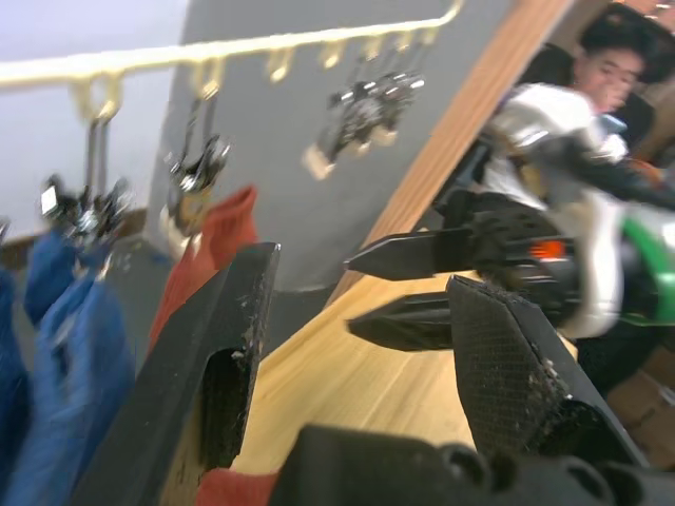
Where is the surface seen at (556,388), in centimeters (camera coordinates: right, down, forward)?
(3.4, 2.1, 6.4)

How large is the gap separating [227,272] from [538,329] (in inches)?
2.29

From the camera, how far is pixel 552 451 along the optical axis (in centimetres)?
6.4

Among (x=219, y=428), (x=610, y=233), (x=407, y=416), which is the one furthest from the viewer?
(x=407, y=416)

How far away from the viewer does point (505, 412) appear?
0.238 feet

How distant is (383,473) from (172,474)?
2.5 cm

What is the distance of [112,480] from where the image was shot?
48 millimetres

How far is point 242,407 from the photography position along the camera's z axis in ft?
0.226

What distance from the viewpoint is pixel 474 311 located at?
91mm

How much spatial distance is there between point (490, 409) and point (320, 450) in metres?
0.042

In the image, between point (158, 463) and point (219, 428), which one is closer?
point (158, 463)

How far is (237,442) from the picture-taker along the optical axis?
0.072m

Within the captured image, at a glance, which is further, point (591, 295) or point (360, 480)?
point (591, 295)

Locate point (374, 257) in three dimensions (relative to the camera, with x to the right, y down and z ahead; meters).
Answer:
(0.019, 0.003, 0.221)

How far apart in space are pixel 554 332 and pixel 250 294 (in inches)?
2.16

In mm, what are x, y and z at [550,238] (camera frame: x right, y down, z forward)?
(89, -6, 175)

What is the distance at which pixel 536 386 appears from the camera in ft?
0.220

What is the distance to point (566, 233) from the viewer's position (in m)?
0.172

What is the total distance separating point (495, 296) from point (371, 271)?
0.141 m

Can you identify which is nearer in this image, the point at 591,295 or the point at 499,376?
the point at 499,376

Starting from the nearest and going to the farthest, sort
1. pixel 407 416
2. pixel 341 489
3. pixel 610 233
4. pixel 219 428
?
pixel 341 489 → pixel 219 428 → pixel 610 233 → pixel 407 416

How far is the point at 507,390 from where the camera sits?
73 millimetres
